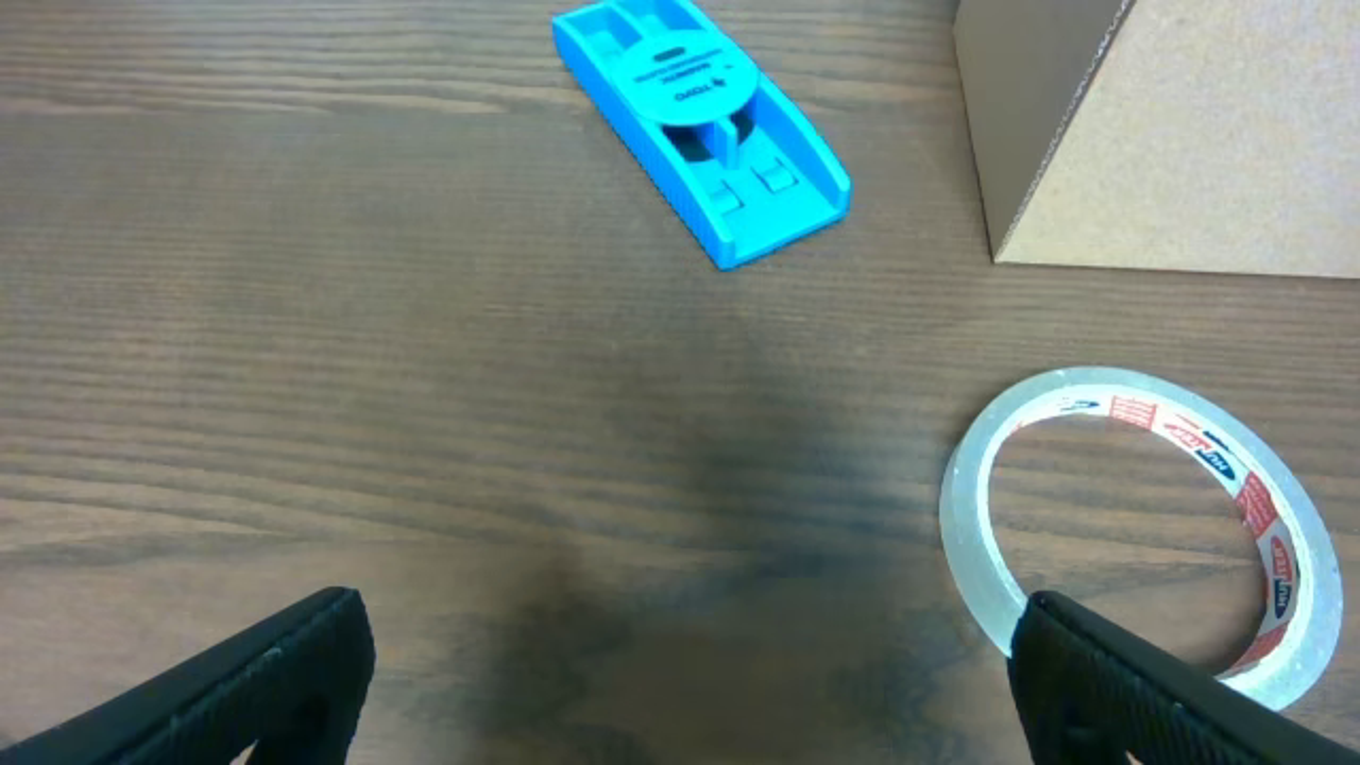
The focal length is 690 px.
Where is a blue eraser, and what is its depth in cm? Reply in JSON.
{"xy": [734, 156], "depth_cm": 24.3}
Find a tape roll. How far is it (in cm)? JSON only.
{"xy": [1278, 670], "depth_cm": 15.5}
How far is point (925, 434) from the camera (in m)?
0.201
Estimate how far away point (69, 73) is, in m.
0.307
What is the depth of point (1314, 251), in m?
0.216
